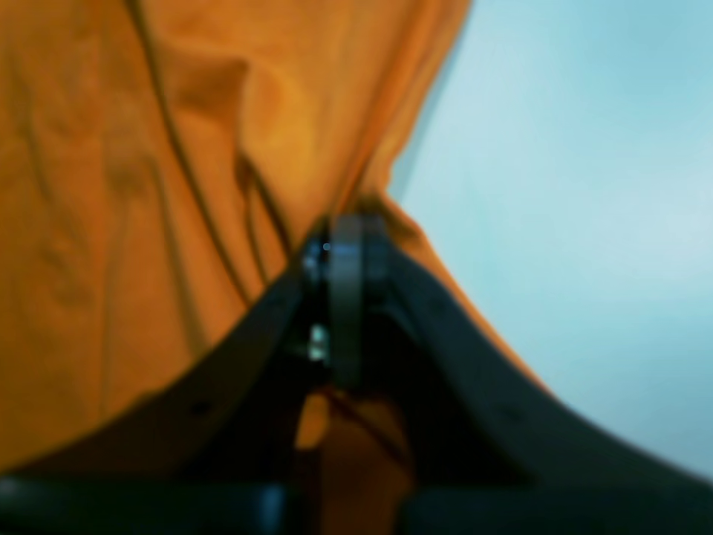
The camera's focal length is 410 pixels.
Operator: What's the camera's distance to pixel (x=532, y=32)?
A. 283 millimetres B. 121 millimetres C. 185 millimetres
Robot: B
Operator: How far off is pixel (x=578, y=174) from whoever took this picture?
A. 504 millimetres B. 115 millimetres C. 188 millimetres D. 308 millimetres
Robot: B
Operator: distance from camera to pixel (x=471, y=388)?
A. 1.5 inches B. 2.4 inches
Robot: B
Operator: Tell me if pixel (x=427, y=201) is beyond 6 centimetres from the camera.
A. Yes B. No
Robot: A
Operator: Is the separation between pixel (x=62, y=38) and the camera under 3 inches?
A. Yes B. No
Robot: B
